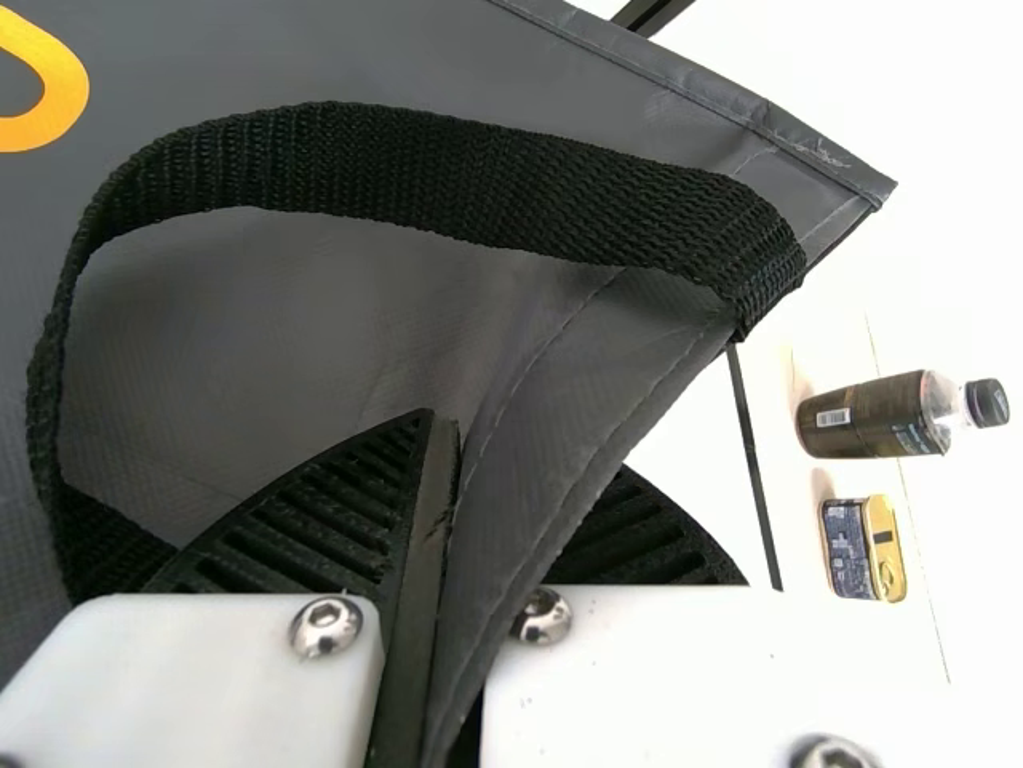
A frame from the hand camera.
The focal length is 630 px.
Operator: What gripper opening do I need for the bottle near column 907, row 415? Give it in mm.
Robot: 71 mm
Operator: Could you estimate how far the bottle near column 907, row 415 is from the camera? Give it in mm.
Robot: 539 mm
